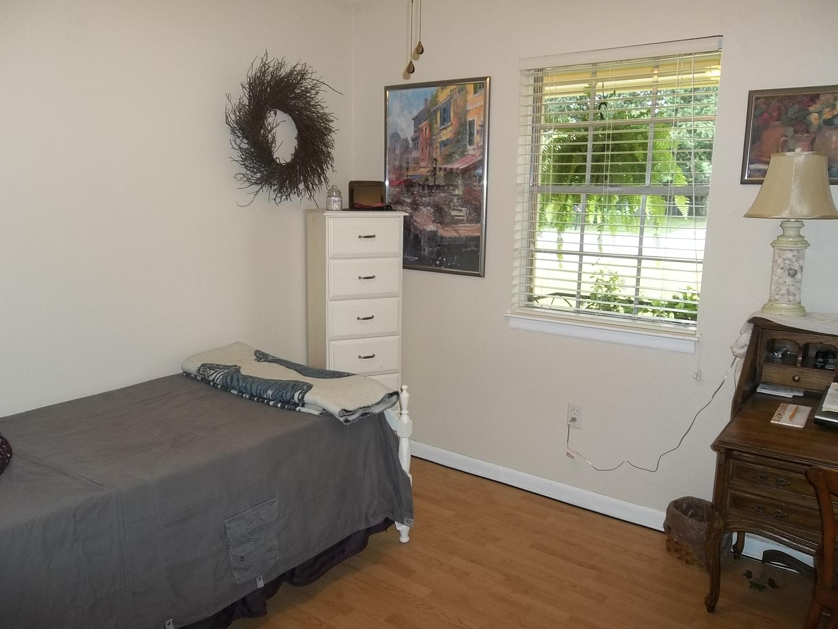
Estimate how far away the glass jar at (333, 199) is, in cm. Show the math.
Opposite edges: (334, 185), (334, 210)
Actual span: about 12.1 cm
Span in pixels = 210 - 185 = 25 px
Focal length: about 650 px
Distance from the camera = focal length * actual span / span in pixels = 650 * 12.1 / 25 = 314.6 cm
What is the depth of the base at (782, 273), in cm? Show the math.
Opposite edges: (790, 220), (783, 315)
Actual span: about 32.7 cm
Span in pixels = sqrt((790 - 783)^2 + (315 - 220)^2) = 95 px
Distance from the camera = focal length * actual span / span in pixels = 650 * 32.7 / 95 = 223.7 cm
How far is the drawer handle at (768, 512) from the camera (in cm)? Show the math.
Opposite edges: (753, 509), (787, 515)
Actual span: about 11.6 cm
Span in pixels = sqrt((787 - 753)^2 + (515 - 509)^2) = 35 px
Distance from the camera = focal length * actual span / span in pixels = 650 * 11.6 / 35 = 215.4 cm
